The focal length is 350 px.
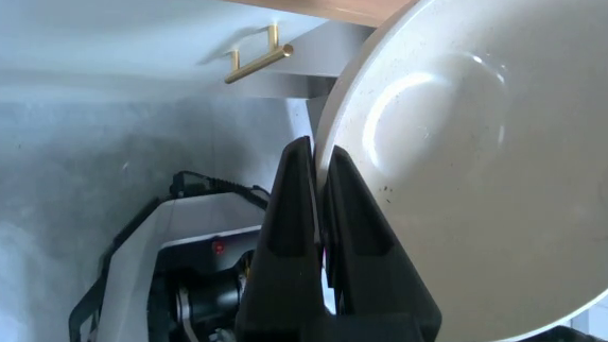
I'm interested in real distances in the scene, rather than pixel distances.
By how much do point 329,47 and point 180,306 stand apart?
617 millimetres

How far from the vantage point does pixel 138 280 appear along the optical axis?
0.673 m

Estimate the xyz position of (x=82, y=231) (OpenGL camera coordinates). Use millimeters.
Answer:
(-541, -146, -815)

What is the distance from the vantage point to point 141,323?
2.232ft

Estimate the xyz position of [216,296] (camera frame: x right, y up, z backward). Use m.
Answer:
(-0.197, -0.283, -0.771)

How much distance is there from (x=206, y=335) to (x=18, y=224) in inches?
19.38

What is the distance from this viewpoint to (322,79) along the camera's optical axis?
95.8 centimetres

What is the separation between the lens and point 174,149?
3.006 ft

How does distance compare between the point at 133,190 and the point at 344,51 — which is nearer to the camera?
the point at 344,51

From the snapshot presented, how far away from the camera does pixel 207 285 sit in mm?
767

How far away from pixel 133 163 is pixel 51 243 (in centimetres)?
26.1

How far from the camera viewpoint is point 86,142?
2.637 ft

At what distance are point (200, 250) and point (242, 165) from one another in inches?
13.66

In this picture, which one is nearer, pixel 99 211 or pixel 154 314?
pixel 154 314

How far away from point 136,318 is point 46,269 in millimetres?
302

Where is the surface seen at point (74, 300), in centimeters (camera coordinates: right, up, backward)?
(-56.4, -31.7, -82.0)

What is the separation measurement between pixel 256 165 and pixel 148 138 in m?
0.317

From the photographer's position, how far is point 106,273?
2.166 feet

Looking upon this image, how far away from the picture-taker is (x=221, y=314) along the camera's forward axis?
0.789 m

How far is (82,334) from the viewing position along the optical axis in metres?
0.661

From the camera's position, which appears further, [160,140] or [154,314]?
[160,140]
